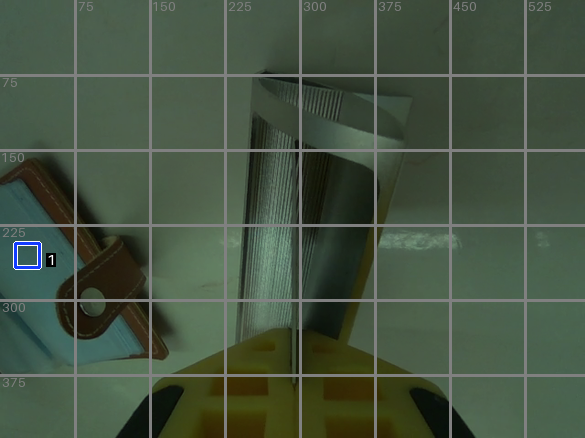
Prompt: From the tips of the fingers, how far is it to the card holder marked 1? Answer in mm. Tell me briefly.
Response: My estimate: 141 mm.

